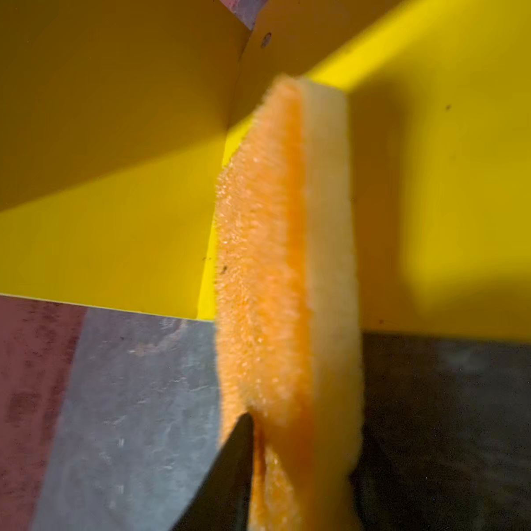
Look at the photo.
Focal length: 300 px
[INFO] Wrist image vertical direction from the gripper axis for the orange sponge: up
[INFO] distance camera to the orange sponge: 8.2 cm
